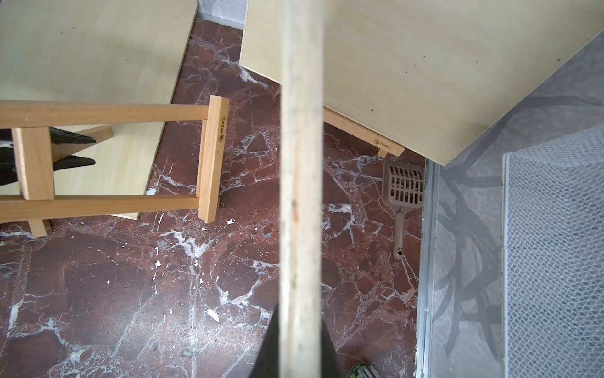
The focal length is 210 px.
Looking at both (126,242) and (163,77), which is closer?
(126,242)

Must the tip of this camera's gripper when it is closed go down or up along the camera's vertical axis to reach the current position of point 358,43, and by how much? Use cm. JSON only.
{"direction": "up", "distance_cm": 26.7}

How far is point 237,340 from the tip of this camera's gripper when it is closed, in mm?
371

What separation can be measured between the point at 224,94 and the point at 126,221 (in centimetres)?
29.6

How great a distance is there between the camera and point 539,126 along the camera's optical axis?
35.4 cm

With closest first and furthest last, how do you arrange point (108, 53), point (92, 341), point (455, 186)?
1. point (92, 341)
2. point (108, 53)
3. point (455, 186)

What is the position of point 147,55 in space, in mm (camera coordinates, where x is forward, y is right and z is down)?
(424, -295, -251)

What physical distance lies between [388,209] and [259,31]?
40.7 centimetres

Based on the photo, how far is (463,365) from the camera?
0.403 meters

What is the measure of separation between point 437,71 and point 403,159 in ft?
0.622

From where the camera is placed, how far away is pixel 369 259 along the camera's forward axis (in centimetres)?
44.2

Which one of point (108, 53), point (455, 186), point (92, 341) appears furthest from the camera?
point (455, 186)

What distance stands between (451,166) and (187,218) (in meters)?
0.602

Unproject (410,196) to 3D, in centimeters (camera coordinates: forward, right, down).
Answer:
(45.5, 24.8, 1.2)

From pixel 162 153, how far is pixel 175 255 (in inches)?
7.29

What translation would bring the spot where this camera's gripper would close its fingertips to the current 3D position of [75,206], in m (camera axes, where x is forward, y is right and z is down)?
(0.122, -0.227, -0.035)

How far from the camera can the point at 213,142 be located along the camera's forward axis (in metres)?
0.299

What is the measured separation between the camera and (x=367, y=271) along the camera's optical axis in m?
0.437

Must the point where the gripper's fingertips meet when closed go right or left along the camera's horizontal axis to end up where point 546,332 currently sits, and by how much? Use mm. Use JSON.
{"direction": "right", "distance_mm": 295}

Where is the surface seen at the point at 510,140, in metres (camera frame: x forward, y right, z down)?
(0.395, 0.403, -0.087)

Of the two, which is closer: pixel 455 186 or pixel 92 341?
pixel 92 341

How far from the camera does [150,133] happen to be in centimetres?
40.8

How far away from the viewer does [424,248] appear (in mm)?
480

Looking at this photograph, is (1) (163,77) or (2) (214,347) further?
(1) (163,77)

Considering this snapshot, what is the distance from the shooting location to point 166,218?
0.400 meters

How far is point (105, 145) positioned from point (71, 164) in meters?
0.169

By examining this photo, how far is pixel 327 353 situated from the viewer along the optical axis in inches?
2.58
